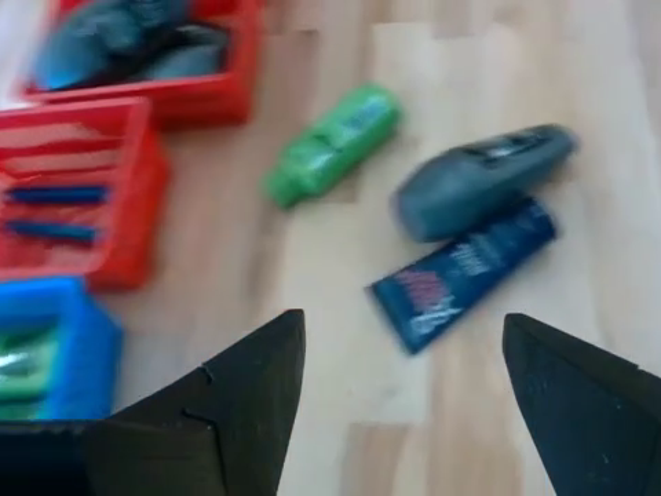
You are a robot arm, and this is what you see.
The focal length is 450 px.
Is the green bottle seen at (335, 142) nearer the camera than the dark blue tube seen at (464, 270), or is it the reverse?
The dark blue tube.
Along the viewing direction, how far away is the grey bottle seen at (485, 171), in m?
0.224 metres.
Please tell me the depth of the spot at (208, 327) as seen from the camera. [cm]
26.7 centimetres.
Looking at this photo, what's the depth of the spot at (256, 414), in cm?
7.3 centimetres.
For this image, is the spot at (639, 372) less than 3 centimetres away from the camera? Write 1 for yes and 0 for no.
0
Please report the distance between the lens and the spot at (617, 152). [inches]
10.0 inches.
